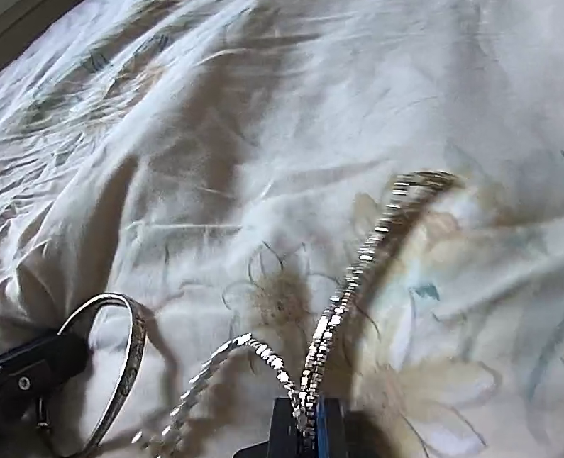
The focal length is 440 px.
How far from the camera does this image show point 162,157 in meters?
0.182

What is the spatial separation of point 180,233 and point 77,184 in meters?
0.058

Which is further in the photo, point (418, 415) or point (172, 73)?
point (172, 73)

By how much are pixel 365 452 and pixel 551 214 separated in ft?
0.289

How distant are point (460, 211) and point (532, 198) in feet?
0.083

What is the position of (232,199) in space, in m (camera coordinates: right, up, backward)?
(-0.019, 0.012, -0.169)

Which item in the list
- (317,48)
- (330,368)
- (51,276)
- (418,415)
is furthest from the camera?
(317,48)

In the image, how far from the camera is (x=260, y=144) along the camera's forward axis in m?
0.185

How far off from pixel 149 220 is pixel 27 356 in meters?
0.071

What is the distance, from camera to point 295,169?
0.548 feet

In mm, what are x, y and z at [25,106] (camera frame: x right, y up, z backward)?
(-218, 113, -319)

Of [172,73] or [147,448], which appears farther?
[172,73]

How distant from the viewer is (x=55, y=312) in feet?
0.492

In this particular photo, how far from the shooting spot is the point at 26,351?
0.140 meters

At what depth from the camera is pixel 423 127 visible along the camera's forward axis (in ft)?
0.517

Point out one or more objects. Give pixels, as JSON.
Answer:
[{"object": "silver chain", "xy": [352, 278]}]

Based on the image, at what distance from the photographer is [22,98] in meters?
0.432

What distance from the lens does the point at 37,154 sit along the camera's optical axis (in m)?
0.273
